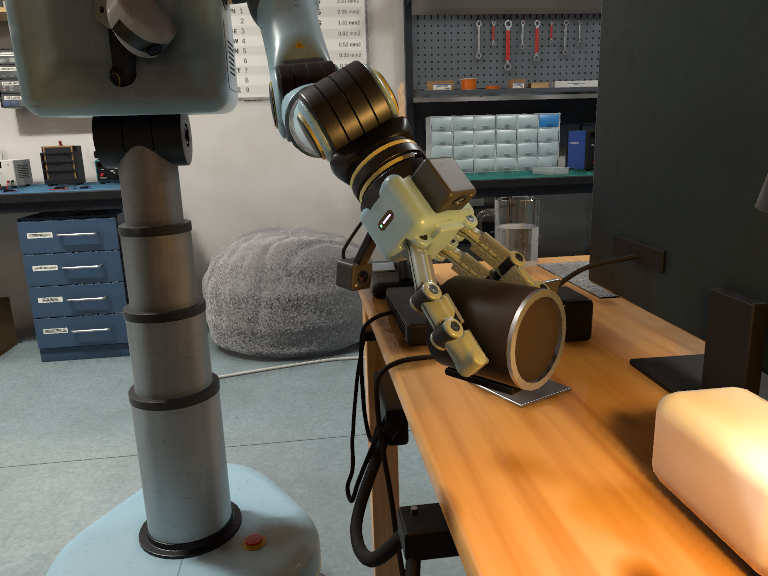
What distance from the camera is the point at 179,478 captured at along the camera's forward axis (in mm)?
1118

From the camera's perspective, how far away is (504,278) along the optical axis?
46.5 cm

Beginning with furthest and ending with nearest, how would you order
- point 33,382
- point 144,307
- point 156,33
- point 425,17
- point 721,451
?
point 425,17
point 33,382
point 144,307
point 156,33
point 721,451

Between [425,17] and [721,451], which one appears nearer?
[721,451]

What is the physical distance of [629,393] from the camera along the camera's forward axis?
23.89 inches

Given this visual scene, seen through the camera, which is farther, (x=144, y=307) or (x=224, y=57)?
(x=144, y=307)

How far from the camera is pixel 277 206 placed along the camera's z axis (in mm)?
3598

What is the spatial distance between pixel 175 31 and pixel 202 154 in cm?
266.9

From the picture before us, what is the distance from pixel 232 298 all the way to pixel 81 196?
0.81 m

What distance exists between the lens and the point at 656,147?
67.6 centimetres

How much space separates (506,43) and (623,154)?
3006mm

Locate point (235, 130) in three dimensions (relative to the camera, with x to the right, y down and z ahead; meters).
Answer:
(-0.840, -0.891, 3.471)

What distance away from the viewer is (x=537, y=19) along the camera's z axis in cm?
348.3

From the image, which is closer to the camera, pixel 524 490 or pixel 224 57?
pixel 524 490

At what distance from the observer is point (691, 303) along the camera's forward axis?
626 mm

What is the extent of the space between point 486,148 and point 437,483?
320.3 centimetres

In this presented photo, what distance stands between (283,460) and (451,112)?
2.32 metres

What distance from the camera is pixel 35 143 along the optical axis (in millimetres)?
3351

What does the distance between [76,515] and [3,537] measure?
0.580ft

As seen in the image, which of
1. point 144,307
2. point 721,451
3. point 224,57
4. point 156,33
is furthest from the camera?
point 144,307

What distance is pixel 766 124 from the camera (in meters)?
0.51

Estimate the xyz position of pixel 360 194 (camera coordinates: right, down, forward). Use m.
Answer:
(-0.018, -0.072, 0.472)

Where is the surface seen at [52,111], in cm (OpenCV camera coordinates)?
(-50.5, -26.9, 93.5)
